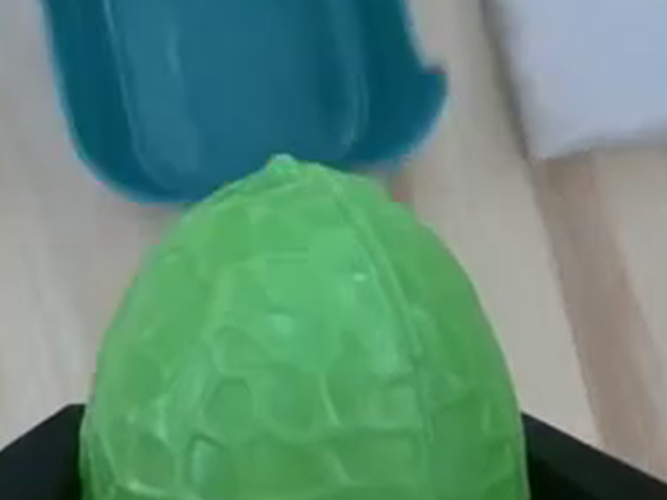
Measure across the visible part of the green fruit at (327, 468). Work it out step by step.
Real size ~ 4.4 cm
Opposite edges: (83, 468), (524, 468)
Size in the image = 524 - 83 = 441 px
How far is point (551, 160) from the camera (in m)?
0.288
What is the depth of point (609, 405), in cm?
28.5
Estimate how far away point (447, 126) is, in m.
0.289
